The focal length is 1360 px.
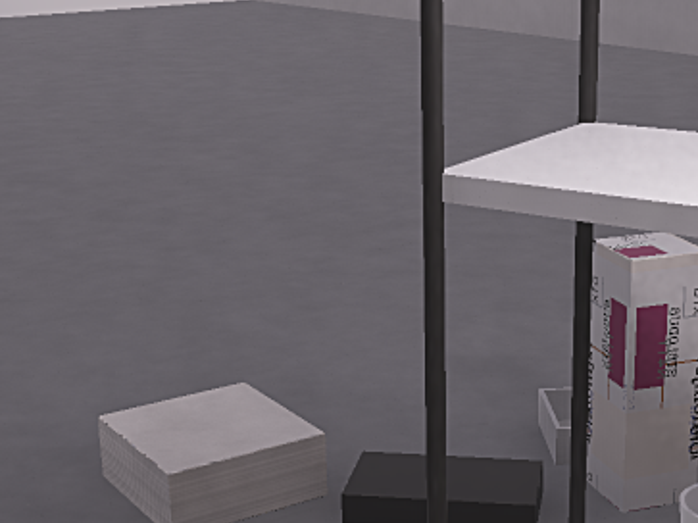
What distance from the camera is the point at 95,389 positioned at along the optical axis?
1391 millimetres

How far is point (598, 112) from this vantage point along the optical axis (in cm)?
290.4

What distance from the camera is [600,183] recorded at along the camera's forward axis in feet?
2.36

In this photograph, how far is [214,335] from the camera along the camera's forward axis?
1.54 meters

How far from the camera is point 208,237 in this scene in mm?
1967

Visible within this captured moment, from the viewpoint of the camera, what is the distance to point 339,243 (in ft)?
6.29

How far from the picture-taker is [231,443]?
1102mm

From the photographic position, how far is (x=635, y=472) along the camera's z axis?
107.2cm
